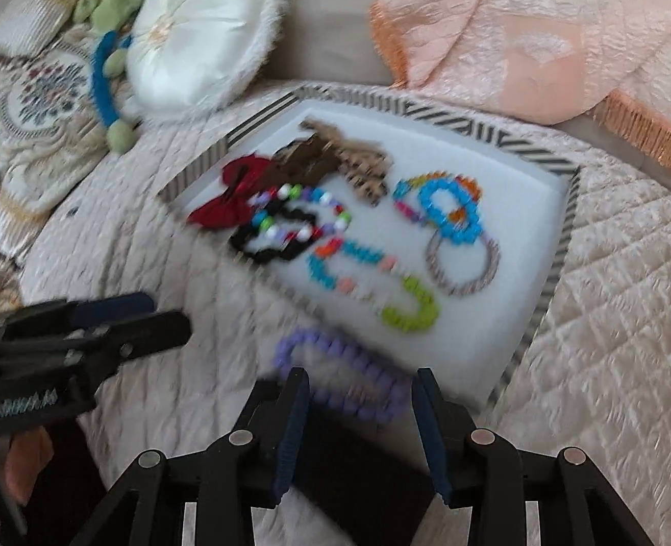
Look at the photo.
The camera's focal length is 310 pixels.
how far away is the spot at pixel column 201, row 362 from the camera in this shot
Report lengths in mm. 200 mm
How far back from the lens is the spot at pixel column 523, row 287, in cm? 18.7 cm
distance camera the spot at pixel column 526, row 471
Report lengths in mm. 59 mm
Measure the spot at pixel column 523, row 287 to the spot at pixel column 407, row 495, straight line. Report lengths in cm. 15.2 cm
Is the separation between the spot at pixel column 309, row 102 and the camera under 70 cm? yes
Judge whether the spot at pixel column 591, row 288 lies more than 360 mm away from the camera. no
